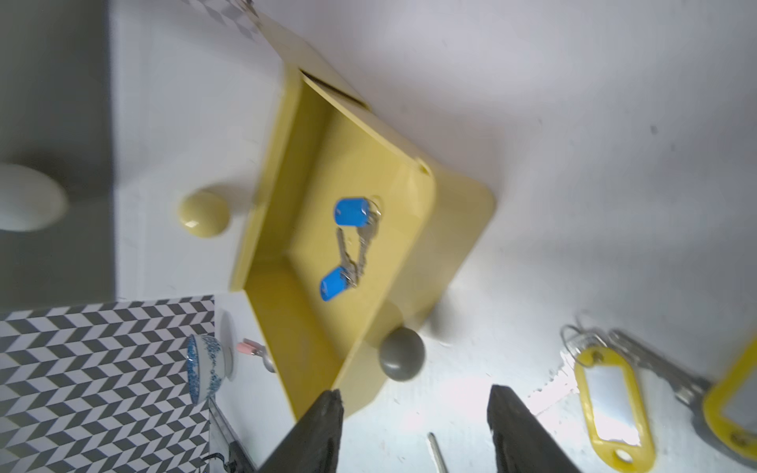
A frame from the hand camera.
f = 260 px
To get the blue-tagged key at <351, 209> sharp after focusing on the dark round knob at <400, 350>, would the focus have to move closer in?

no

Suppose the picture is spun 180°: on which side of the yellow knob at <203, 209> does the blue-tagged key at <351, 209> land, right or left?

left

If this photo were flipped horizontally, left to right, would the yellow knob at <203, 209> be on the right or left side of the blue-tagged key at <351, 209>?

right

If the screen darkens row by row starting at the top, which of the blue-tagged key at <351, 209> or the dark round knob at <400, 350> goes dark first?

the blue-tagged key

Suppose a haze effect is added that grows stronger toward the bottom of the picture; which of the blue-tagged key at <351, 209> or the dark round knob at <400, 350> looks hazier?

the dark round knob

